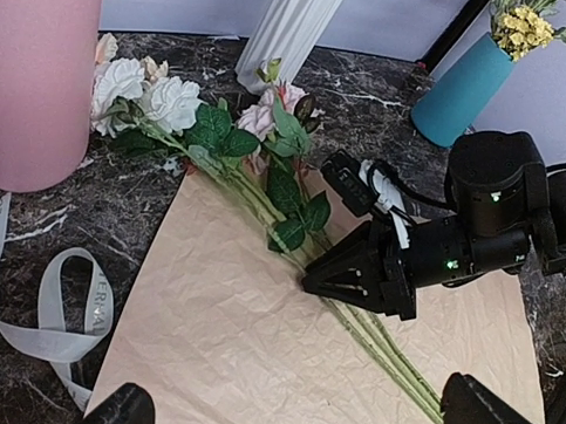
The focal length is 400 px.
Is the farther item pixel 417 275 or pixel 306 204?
pixel 306 204

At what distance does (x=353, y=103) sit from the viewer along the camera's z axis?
24.90 inches

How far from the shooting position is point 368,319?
39.7 cm

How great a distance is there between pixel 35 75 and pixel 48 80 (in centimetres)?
1.2

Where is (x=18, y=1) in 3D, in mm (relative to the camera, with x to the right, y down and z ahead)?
(-157, -121, 178)

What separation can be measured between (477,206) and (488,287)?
1.032ft

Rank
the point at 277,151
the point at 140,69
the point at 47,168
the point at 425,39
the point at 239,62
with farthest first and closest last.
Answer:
1. the point at 425,39
2. the point at 239,62
3. the point at 277,151
4. the point at 140,69
5. the point at 47,168

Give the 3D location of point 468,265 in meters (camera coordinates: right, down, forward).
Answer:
(0.153, 0.045, 0.307)

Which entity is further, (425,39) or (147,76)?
(425,39)

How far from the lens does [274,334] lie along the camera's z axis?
13.55 inches

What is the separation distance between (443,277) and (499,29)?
43.1cm

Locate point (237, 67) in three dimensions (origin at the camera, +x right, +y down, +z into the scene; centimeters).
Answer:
(-6.5, -20.3, 53.9)

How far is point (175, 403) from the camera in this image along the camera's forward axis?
270 mm

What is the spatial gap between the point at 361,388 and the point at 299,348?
73 millimetres

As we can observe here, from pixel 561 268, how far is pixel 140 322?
1.110 feet

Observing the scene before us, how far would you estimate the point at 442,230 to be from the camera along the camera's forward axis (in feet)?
1.043

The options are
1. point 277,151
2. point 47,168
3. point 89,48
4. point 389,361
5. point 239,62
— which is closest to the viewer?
point 89,48

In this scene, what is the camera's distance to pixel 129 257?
0.329 m

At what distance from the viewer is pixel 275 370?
32.4cm

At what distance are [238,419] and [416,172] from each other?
1.492 ft

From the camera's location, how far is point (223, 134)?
15.67 inches

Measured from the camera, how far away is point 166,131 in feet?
1.237

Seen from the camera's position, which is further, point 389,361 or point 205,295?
point 389,361
